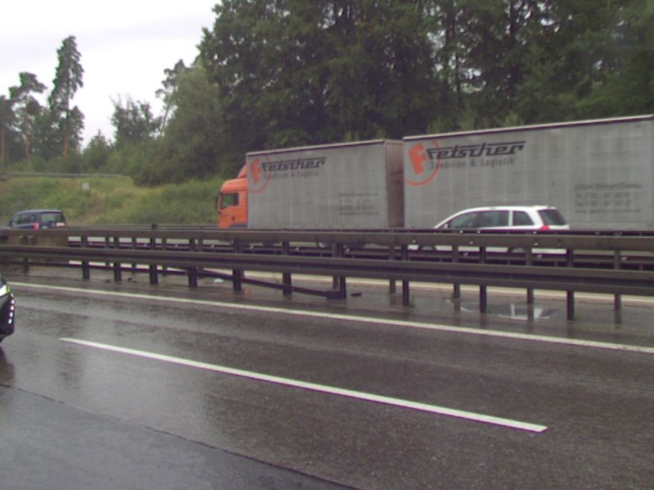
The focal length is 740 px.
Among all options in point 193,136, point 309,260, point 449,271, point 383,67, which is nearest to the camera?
point 449,271

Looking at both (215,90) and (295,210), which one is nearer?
(295,210)

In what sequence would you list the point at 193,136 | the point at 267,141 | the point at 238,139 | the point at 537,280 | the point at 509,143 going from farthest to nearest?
the point at 193,136
the point at 238,139
the point at 267,141
the point at 509,143
the point at 537,280

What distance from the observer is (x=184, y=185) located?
69.8m

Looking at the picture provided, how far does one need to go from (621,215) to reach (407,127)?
37.7 metres

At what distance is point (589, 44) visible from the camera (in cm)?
4743

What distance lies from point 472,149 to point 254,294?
491 inches

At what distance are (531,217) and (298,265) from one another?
8.20 m

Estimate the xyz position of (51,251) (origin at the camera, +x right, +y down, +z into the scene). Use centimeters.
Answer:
(-683, 15, 1801)

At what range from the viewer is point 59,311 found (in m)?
11.7

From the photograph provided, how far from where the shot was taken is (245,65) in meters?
61.5

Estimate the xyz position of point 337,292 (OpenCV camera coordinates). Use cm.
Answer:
(17, 79, 1295)

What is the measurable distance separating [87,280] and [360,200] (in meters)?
11.9

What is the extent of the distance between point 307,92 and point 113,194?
21725 millimetres

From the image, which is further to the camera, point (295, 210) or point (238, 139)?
point (238, 139)

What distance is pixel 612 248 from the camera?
9.87 metres

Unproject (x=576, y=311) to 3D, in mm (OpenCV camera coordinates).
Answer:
(3717, 947, 11297)

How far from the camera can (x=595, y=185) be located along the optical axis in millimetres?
21630

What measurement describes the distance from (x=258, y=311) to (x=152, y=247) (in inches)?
222

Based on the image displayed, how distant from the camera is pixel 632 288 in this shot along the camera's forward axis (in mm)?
9546

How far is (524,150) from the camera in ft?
75.4

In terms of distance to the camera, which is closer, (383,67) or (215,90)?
(383,67)

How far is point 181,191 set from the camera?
5680cm
